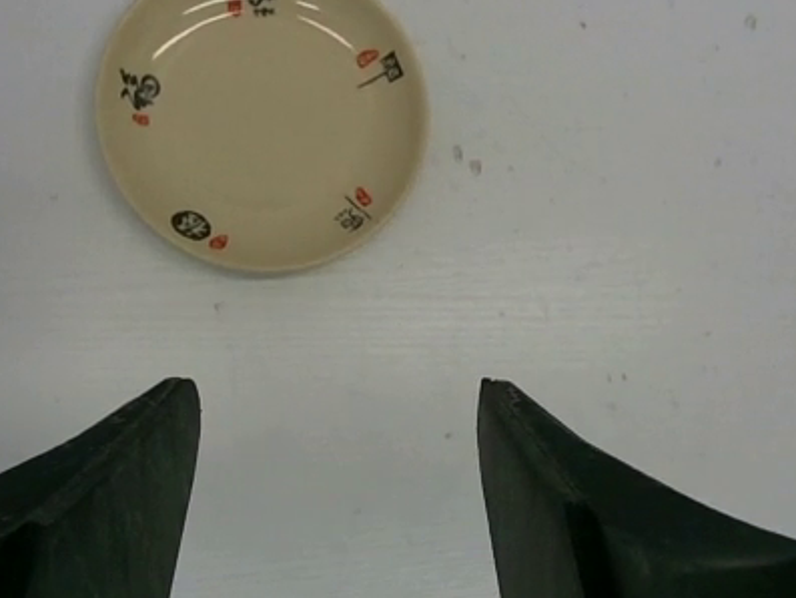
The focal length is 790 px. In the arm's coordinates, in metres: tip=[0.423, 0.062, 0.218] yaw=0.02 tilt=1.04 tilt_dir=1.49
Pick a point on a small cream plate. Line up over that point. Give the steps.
Small cream plate: at (261, 105)
Going straight down, the gripper lands at: (279, 414)
Gap right in the image ~ -0.010 m
Gap up in the image ~ 0.141 m
Image right, in the arm's axes = (cos(yaw), sin(yaw)) = (cos(0.02), sin(0.02)) = (1.000, 0.020)
Image up, in the arm's axes = (-sin(yaw), cos(yaw)) = (-0.020, 1.000)
Move = gap right * image right + gap up * image up = -0.010 * (1.000, 0.020) + 0.141 * (-0.020, 1.000) = (-0.013, 0.141) m
New position = tip + move = (0.423, 0.062) + (-0.013, 0.141) = (0.410, 0.203) m
Distance to move = sqrt((-0.013)**2 + 0.141**2) = 0.142 m
Already lined up (within 0.02 m)? 0.142 >= 0.02, so no
